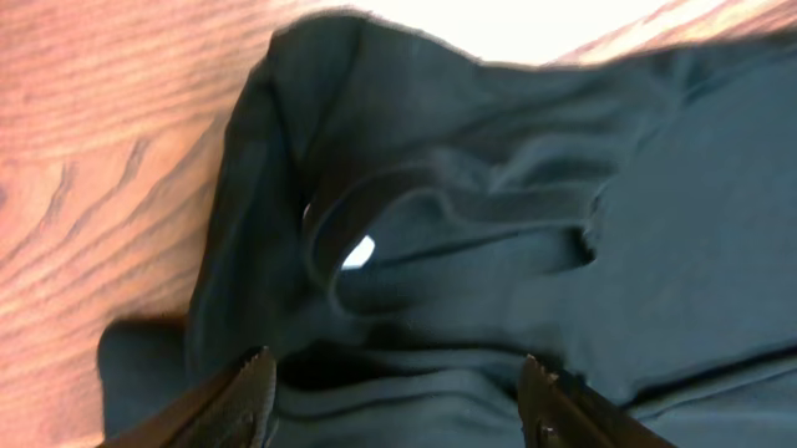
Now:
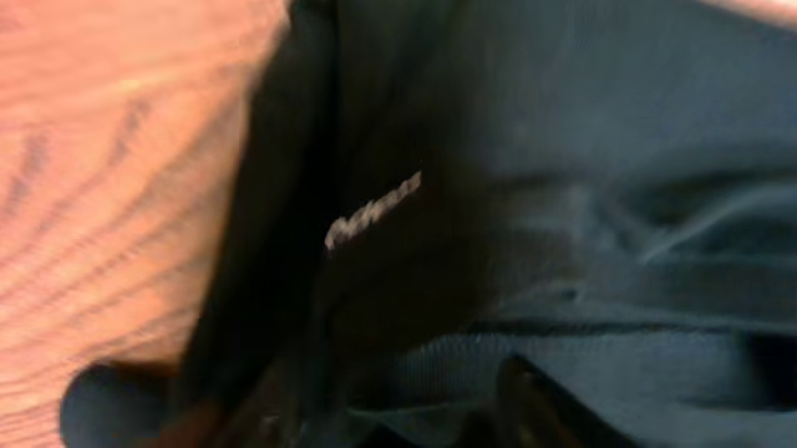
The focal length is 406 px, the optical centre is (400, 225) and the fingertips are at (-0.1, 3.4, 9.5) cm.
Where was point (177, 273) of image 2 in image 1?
[174, 250]
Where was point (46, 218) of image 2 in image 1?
[78, 220]
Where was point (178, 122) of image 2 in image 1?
[169, 150]
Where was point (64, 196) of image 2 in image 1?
[90, 204]
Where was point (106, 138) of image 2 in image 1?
[119, 164]
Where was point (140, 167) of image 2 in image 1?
[144, 181]
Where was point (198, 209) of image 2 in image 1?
[188, 205]
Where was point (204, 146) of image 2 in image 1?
[188, 165]
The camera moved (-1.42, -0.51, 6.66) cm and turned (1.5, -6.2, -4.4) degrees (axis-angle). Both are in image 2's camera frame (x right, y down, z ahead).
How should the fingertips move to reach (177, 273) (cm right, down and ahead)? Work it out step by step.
In image 1: (174, 250)
Lens distortion: small
With the camera's turn undone = (174, 250) rotated by (-1.5, 6.2, 4.4) degrees = (227, 244)
Disparity in x = 227 - 177 = 50 px
Pixels from centre = 227 - 400 = -173 px
Depth = (focal length * move right - pixels from centre * move ahead) / disparity = (406 * (-1.42) - (-173) * 6.66) / 50 = (-576.52 - (-1152.18)) / 50 = 575.66 / 50 = 11.5 cm
Right of the camera = (x - centre x) * depth / focal length = (177 - 400) * 11.5 / 406 = -6.3 cm
Down from the camera = (y - centre y) * depth / focal length = (273 - 225) * 11.5 / 406 = 1.4 cm
From the fingertips = (right, down, depth) - fingertips = (-6.3, 1.4, 11.5) - (-0.1, 3.4, 9.5) = (-6.2, -2.0, 2.0) cm
Would closing now pinch that exact spot? no
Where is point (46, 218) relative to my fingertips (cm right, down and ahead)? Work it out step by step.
In image 1: (78, 220)
Lens distortion: small
With the camera's turn undone = (78, 220) rotated by (-1.5, 6.2, 4.4) degrees = (145, 209)
Disparity in x = 145 - 46 = 99 px
Pixels from centre = 145 - 400 = -255 px
Depth = (focal length * move right - pixels from centre * move ahead) / disparity = (406 * (-1.42) - (-255) * 6.66) / 99 = (-576.52 - (-1698.3)) / 99 = 1121.78 / 99 = 11.3 cm
Right of the camera = (x - centre x) * depth / focal length = (46 - 400) * 11.3 / 406 = -9.9 cm
Down from the camera = (y - centre y) * depth / focal length = (218 - 225) * 11.3 / 406 = -0.2 cm
From the fingertips = (right, down, depth) - fingertips = (-9.9, -0.2, 11.3) - (-0.1, 3.4, 9.5) = (-9.8, -3.6, 1.8) cm
Would closing now pinch that exact spot? no
